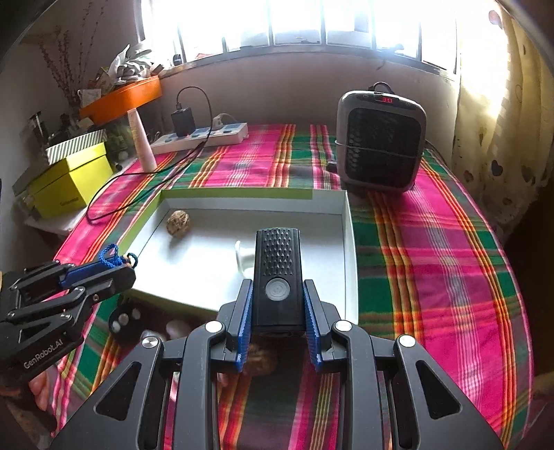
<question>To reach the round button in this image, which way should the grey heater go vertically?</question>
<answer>down</answer>
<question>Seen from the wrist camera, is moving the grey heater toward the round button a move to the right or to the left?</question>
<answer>left</answer>
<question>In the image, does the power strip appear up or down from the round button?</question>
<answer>up</answer>
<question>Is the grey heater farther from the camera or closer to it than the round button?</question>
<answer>farther</answer>
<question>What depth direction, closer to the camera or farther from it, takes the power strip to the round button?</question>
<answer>closer</answer>
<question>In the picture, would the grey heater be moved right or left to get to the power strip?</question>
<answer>left</answer>
